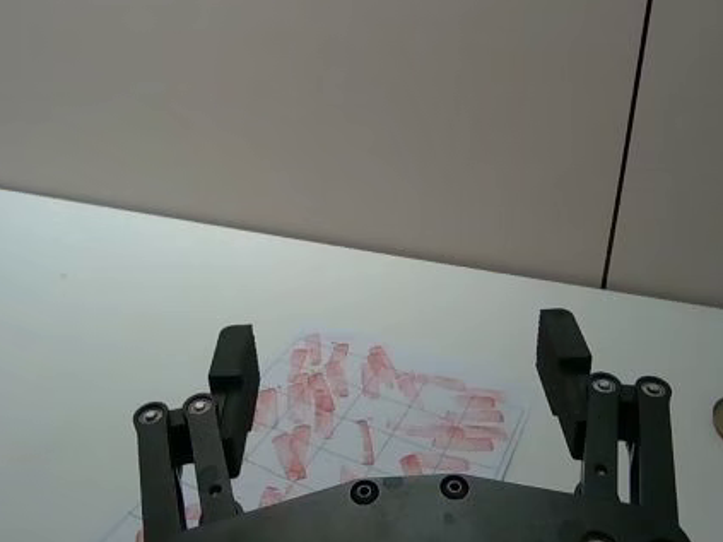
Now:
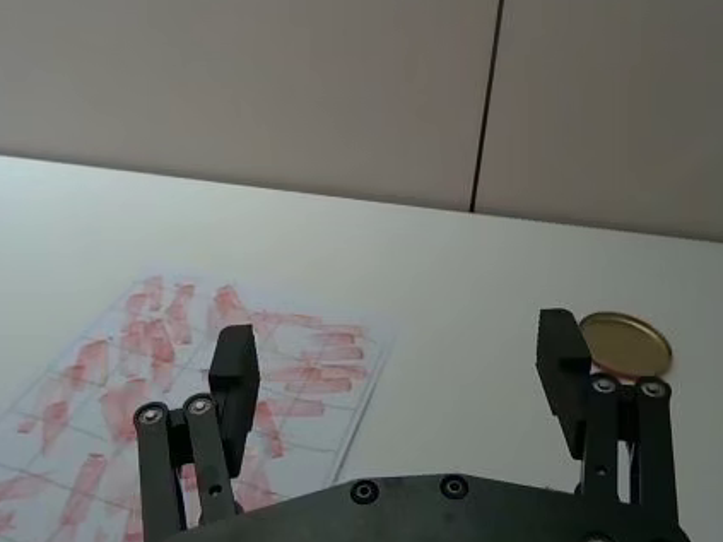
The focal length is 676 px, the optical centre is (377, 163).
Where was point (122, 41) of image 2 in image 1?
[289, 125]
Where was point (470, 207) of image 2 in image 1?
[602, 284]
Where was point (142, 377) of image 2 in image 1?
[307, 423]
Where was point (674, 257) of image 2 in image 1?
out of view
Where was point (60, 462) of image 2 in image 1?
[243, 491]
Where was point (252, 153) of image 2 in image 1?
[397, 225]
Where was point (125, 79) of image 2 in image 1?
[289, 157]
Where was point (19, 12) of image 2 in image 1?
[206, 99]
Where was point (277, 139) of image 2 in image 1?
[421, 213]
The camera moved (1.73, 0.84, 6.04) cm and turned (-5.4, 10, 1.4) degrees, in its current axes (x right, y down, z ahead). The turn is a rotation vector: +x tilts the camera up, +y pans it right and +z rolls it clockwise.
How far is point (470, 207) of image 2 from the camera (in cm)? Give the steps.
In image 1: (602, 284)
Lens distortion: small
With the camera's turn undone = (602, 284) rotated by (5.4, -10, -1.4) degrees = (477, 212)
Disparity in x = 477 - 470 = 7 px, too small to triangulate
Depth: about 62.4 cm
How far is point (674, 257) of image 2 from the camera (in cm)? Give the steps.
In image 1: out of view, so can't triangulate
Depth: about 56.7 cm
